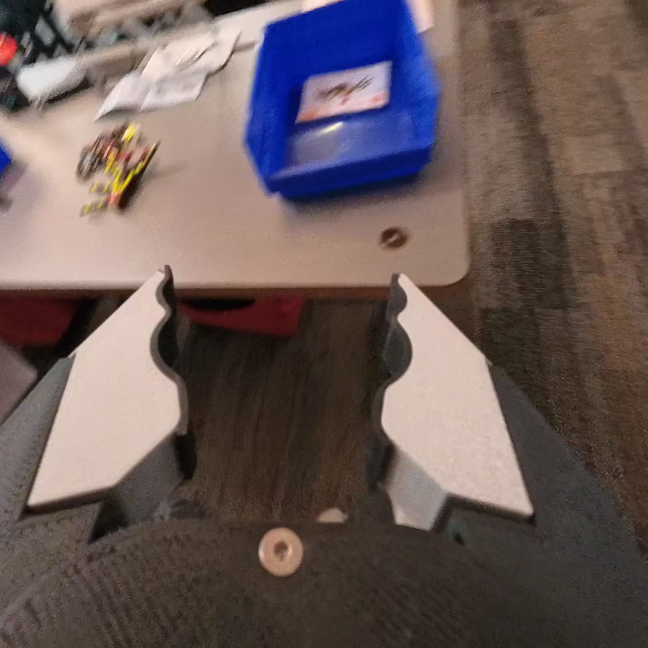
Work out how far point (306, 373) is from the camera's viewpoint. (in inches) That's 44.7 in.
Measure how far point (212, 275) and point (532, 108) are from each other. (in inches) About 61.1 in.
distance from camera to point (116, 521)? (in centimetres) I'd say 6.0 cm.
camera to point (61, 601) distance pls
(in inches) Close to 1.7 in.
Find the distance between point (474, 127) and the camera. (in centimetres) Roughly 145.0 cm from the viewpoint.
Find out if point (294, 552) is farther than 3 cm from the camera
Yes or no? Yes.
